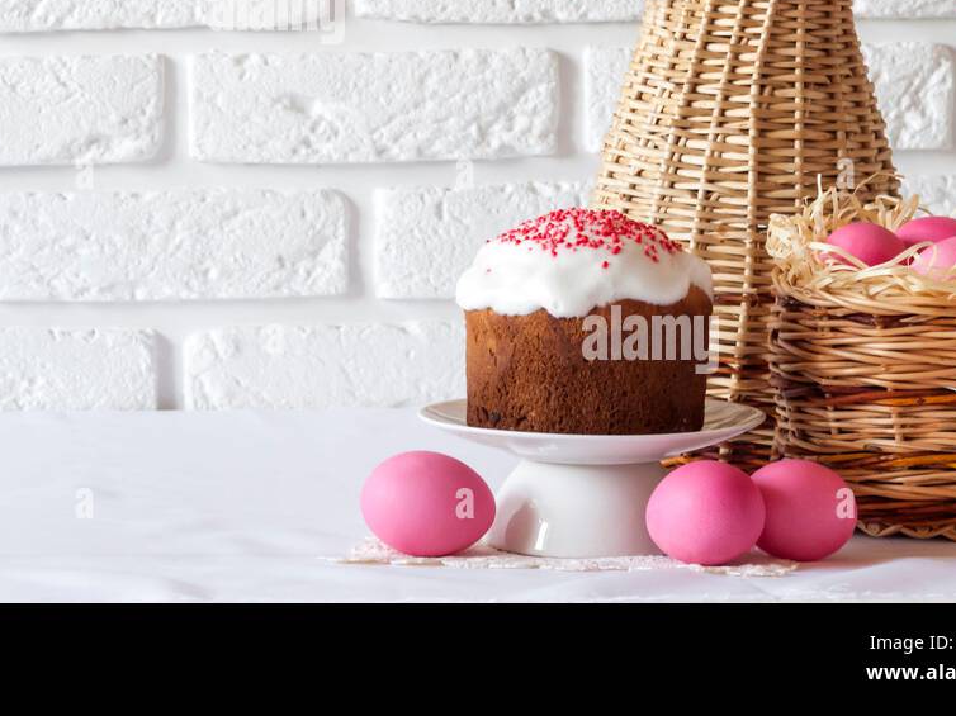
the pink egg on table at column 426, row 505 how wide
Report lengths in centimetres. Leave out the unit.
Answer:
5.6
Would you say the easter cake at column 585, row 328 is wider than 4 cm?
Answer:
Yes.
